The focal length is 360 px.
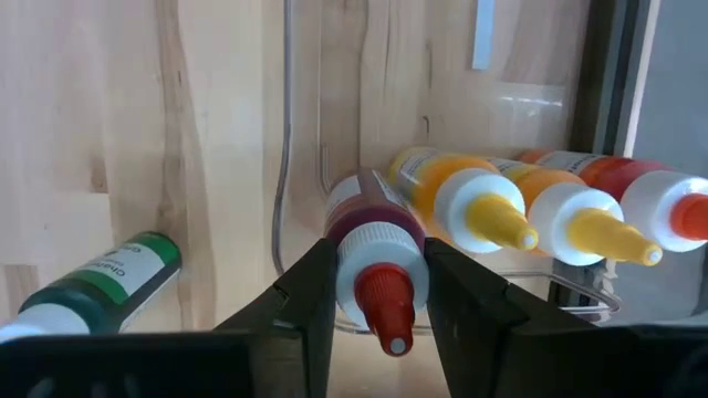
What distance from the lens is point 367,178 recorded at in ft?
0.484

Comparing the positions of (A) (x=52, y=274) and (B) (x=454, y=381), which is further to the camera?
(A) (x=52, y=274)

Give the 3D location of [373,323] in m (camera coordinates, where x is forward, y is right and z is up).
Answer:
(0.083, 0.005, -0.029)

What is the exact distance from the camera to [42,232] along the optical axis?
20.7 centimetres

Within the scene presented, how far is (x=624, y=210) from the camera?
5.21 inches

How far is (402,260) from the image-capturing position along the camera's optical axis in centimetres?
9.5

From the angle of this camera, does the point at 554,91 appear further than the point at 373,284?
Yes

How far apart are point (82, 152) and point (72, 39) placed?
0.060m

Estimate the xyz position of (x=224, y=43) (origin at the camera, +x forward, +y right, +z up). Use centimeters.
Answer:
(19.5, -6.9, 8.4)

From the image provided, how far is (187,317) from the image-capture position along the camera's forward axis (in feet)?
0.730

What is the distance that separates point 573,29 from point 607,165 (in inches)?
4.13

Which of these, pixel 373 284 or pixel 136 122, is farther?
pixel 136 122

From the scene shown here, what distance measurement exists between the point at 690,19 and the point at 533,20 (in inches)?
3.65

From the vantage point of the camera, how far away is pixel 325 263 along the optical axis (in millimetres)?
86

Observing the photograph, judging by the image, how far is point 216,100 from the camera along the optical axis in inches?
7.87

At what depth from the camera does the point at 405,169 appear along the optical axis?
0.571 ft

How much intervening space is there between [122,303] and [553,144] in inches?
9.58

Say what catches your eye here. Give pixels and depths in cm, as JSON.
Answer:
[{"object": "red cap", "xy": [385, 296], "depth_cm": 8.6}]
